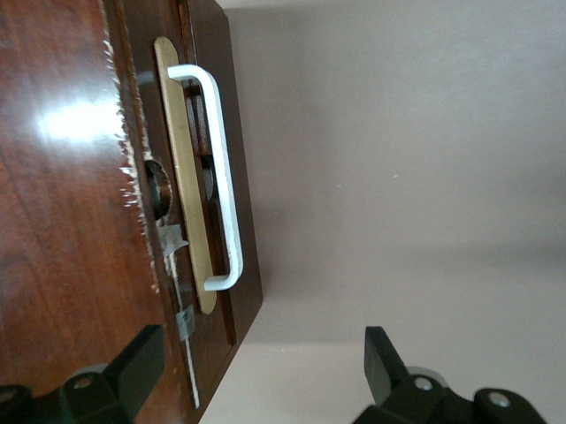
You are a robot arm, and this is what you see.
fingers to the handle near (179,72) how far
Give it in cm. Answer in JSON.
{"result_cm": 18.8}
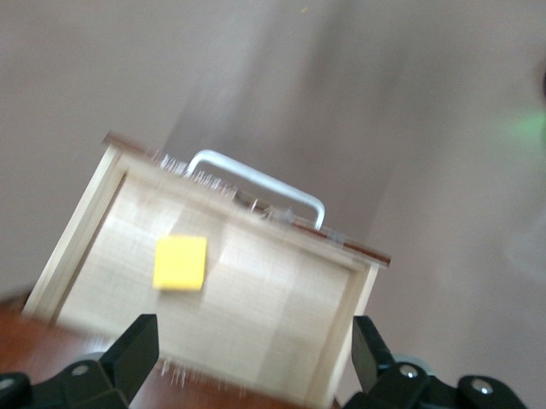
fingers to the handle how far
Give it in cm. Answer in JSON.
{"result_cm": 38.3}
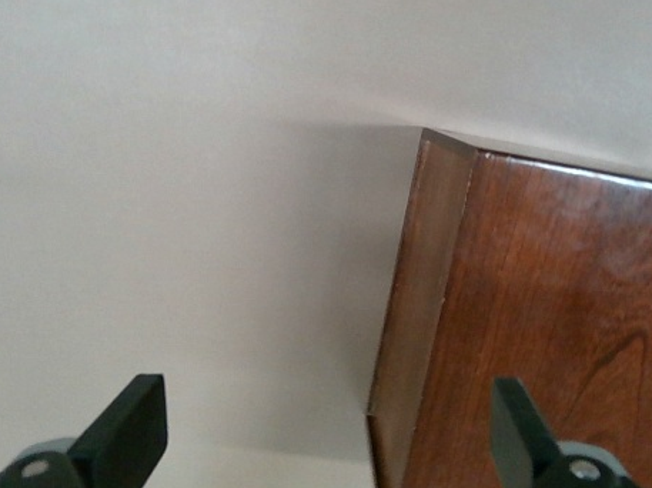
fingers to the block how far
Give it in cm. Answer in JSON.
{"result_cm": 31.7}
